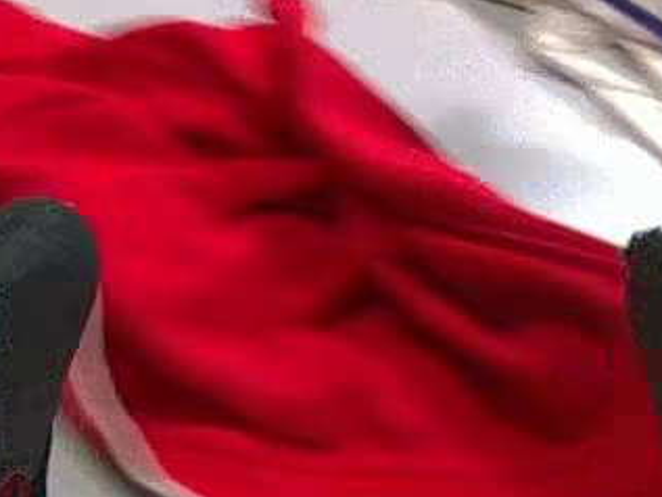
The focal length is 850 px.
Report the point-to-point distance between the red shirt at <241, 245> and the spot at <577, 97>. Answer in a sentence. My estimate is 24.3 centimeters.
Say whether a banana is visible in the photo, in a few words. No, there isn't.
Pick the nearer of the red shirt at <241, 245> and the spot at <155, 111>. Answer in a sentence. The red shirt at <241, 245> is nearer the lens.
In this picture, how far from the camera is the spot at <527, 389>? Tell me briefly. Estimated at 26.4 centimeters.
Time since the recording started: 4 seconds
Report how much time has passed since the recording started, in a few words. 4 seconds
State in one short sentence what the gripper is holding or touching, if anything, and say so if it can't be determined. The dark gripper fingers are spread apart over fabric, and it isn't clear whether they are touching it.
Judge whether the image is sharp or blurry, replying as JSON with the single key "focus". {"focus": "blurry"}
